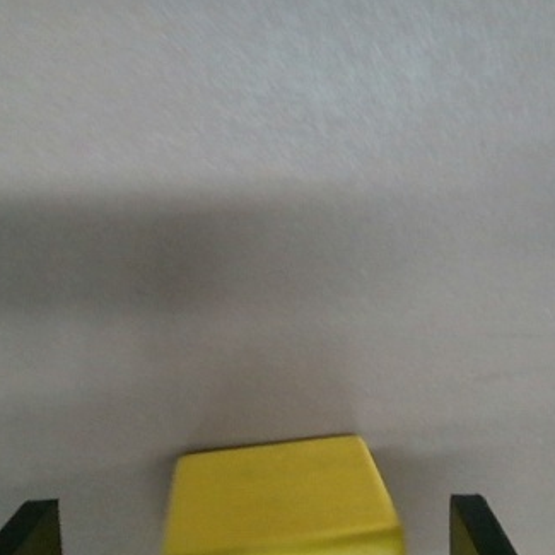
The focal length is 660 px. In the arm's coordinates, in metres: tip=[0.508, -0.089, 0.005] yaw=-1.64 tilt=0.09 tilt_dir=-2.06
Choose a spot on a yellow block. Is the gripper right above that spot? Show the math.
Yellow block: at (282, 554)
Where the gripper would land: (256, 509)
Error right in the picture ≈ 0.004 m
Error up in the picture ≈ 0.008 m, ignoring height (the point only appears below the landing spot because of the viewpoint)
Picture right, in the arm's axes = (cos(yaw), sin(yaw)) = (cos(-1.64), sin(-1.64)) = (-0.069, -0.998)
Picture up, in the arm's axes = (-sin(yaw), cos(yaw)) = (0.998, -0.069)
Move = error right × picture right + error up × picture up = 0.004 × (-0.069, -0.998) + 0.008 × (0.998, -0.069) = (0.008, -0.005) m
New position = tip + move = (0.508, -0.089) + (0.008, -0.005) = (0.516, -0.094) m
Length of the move = √(0.008² + (-0.005)²) = 0.009 m
Lined up (within 0.02 m)? 0.009 < 0.02, so yes
